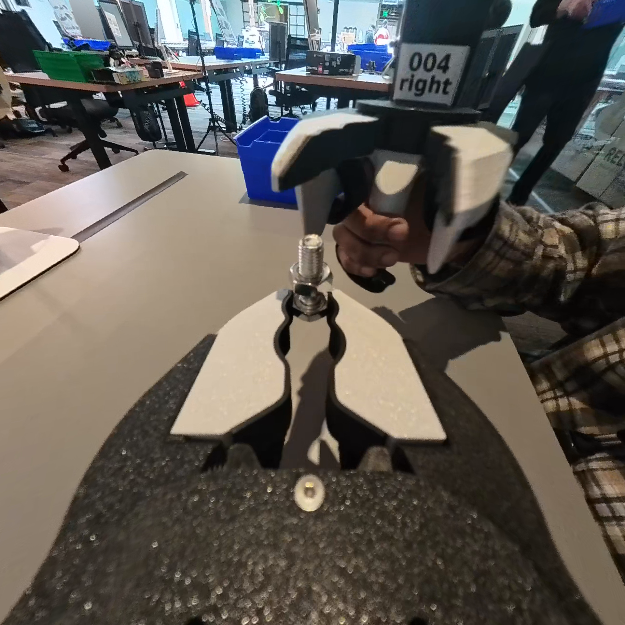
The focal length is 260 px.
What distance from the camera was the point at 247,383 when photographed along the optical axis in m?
0.076

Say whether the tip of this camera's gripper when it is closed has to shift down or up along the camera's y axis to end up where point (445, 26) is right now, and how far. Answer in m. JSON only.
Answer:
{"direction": "up", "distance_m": 0.148}

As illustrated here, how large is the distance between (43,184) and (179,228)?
9.318 feet

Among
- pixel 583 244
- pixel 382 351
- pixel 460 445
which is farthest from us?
pixel 583 244

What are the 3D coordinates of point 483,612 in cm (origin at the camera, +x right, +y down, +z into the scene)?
(2.4, 4.3, 3.7)

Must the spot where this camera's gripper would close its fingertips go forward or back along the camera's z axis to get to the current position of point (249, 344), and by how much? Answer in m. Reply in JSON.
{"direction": "back", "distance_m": 0.054}

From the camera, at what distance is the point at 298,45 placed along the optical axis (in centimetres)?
311.6

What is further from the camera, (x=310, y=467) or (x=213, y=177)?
(x=213, y=177)

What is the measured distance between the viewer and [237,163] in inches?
25.99

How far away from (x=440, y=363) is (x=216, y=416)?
0.253m

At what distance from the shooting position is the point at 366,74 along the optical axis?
1.609 meters

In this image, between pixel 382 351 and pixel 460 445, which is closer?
pixel 460 445

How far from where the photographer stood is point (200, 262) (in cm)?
36.2

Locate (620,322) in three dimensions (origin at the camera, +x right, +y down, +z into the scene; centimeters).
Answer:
(26.6, 0.9, 22.7)

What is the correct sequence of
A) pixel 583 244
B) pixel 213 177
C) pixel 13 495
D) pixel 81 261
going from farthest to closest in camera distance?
pixel 213 177
pixel 81 261
pixel 583 244
pixel 13 495

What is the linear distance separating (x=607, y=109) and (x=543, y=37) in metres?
1.495

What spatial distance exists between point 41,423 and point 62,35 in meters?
6.170

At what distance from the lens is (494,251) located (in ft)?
0.747

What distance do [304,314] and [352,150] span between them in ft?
0.287

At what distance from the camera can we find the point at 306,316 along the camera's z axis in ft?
0.404

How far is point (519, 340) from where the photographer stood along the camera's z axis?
1.205m

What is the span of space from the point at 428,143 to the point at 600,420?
0.908 ft

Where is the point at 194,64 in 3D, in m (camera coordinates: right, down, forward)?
(-1.106, -2.324, 2.459)

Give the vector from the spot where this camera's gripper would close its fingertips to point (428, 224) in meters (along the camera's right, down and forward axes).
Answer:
(0.065, -0.039, 0.002)

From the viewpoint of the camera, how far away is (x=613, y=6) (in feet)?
3.911

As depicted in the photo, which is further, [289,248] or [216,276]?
[289,248]

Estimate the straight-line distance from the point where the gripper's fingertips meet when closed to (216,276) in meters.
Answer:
0.237
